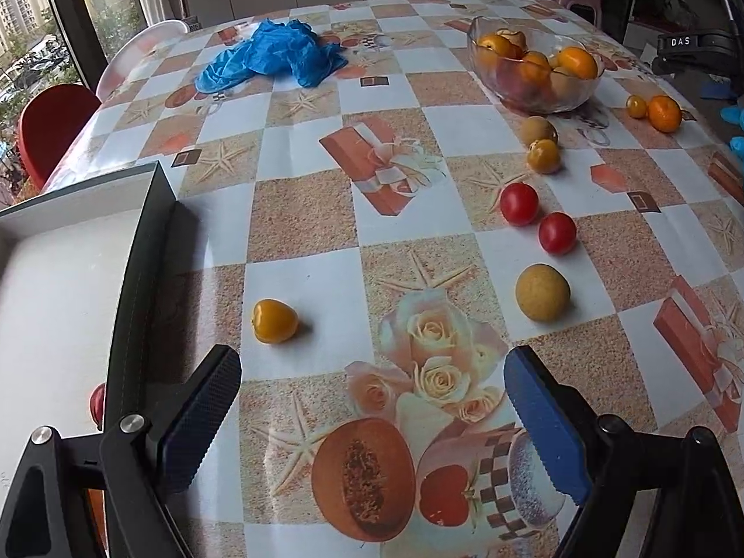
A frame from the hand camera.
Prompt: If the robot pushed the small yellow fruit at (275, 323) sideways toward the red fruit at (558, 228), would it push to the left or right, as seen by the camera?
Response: right

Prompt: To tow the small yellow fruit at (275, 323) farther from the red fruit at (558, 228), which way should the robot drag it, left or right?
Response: left

